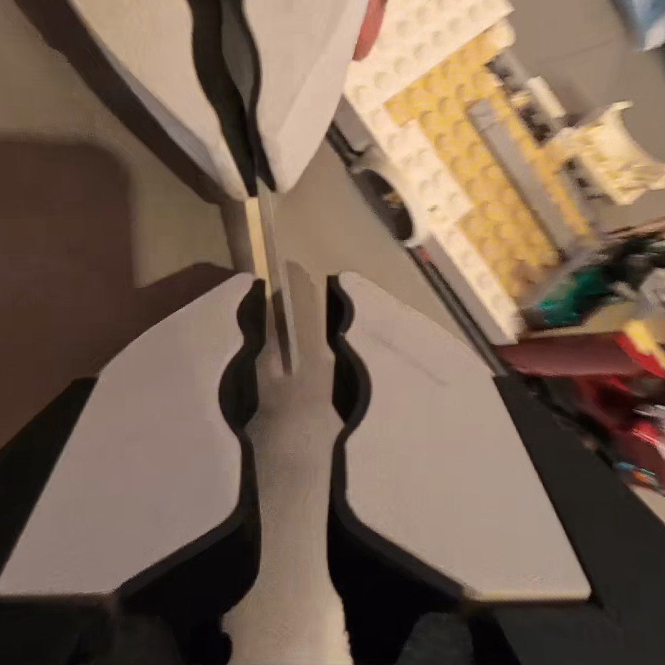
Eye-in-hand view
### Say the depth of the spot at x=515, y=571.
~6.8 cm

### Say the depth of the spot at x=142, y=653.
~5.7 cm

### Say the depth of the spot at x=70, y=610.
~6.2 cm

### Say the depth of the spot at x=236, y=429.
~10.4 cm

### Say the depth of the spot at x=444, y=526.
~7.2 cm

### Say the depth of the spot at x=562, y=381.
~18.3 cm

